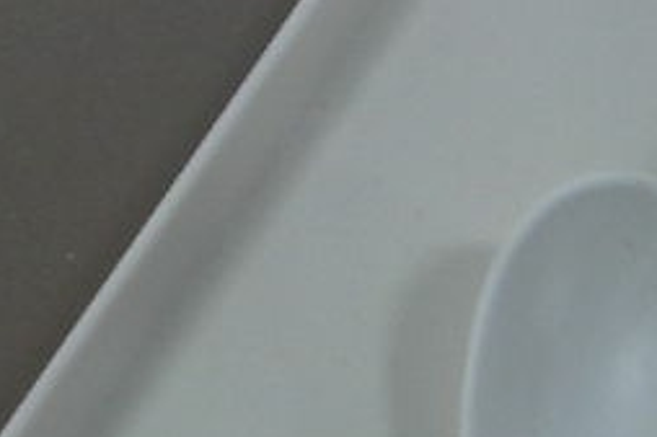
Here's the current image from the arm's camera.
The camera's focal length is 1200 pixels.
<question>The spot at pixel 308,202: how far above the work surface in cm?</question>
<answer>0.0 cm</answer>
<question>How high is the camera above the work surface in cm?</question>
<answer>18.5 cm</answer>
